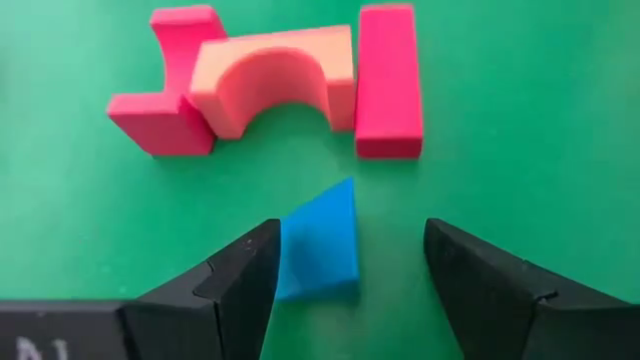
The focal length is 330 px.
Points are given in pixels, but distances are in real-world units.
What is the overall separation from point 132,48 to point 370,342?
0.651 ft

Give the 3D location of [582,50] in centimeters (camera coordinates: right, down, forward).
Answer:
(11.7, -5.8, 14.3)

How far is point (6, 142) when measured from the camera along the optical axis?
0.540 ft

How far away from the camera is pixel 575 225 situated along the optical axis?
4.25 inches

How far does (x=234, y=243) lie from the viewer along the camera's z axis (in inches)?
3.35

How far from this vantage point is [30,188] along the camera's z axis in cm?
14.8

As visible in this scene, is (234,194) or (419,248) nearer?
(419,248)

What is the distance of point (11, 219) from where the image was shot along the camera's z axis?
0.464 ft

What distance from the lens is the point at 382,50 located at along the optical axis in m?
0.136

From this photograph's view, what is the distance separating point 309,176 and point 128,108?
7.3cm

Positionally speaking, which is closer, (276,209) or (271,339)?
(271,339)

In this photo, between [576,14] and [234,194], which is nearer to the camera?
[234,194]

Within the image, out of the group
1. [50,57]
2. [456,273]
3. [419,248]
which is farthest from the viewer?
[50,57]

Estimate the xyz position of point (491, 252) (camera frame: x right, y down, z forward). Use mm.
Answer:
(42, 18, 78)

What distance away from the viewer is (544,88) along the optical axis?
0.448 ft

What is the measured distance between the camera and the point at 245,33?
0.593 feet

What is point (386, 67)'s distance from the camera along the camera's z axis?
13.2 centimetres

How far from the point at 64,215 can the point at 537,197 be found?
0.620 feet

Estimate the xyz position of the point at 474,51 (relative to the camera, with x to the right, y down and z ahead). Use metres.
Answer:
(0.073, -0.061, 0.152)

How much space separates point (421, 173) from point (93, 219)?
136 millimetres

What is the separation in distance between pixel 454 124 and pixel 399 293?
73 millimetres

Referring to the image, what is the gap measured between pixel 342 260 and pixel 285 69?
0.258 feet

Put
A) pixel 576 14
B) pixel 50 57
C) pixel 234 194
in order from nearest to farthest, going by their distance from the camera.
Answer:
pixel 234 194, pixel 576 14, pixel 50 57
